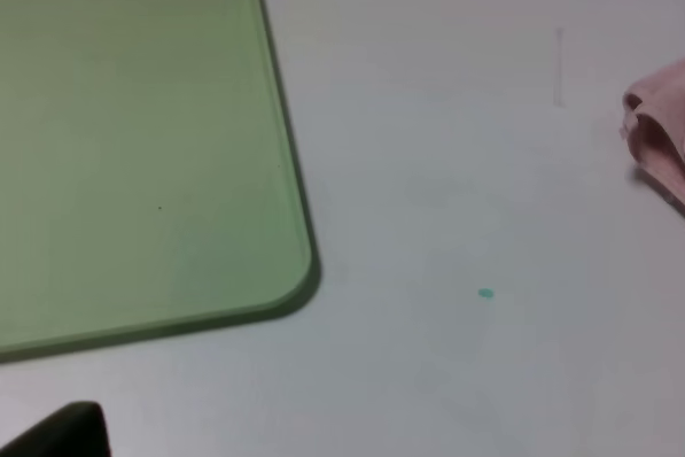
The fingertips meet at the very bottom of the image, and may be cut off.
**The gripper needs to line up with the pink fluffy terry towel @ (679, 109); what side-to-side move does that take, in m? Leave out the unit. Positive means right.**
0.186

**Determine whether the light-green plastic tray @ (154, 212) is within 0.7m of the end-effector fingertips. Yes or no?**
yes

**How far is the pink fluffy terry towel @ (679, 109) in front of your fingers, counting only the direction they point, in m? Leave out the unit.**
0.332

